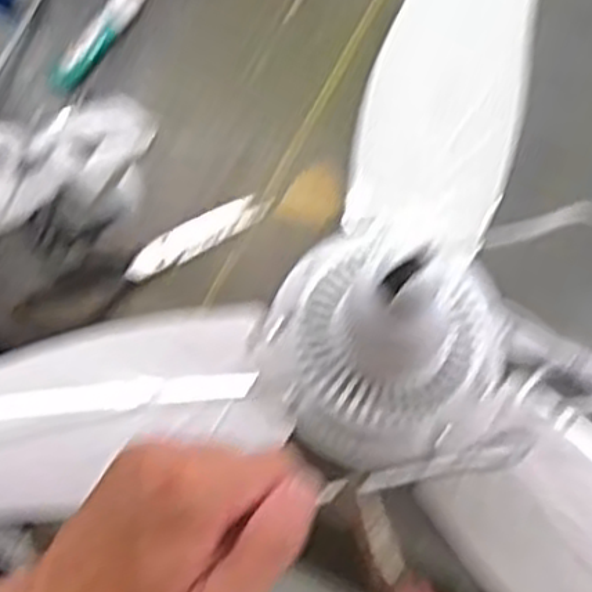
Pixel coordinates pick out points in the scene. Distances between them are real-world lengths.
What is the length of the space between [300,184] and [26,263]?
0.220m

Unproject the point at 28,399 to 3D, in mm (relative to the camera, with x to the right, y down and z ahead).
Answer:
(-187, 71, 674)

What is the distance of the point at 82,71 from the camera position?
0.766 meters

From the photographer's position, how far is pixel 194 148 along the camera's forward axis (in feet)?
2.461

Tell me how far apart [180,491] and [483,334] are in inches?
13.52

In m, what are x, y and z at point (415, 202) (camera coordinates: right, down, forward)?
(0.091, -0.071, 0.715)

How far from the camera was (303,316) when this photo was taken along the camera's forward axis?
0.651 metres

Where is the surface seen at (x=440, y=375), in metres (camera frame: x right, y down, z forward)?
(0.098, 0.053, 0.652)

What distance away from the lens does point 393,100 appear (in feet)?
2.398

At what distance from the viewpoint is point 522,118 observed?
751 millimetres

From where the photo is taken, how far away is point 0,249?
0.730 meters

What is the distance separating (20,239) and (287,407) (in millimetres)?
248

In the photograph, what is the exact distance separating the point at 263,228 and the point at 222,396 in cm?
14.4

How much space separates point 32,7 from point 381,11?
0.293 meters

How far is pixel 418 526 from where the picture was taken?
2.217 feet

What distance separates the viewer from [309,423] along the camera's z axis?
2.165 ft

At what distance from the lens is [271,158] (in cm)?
75.4
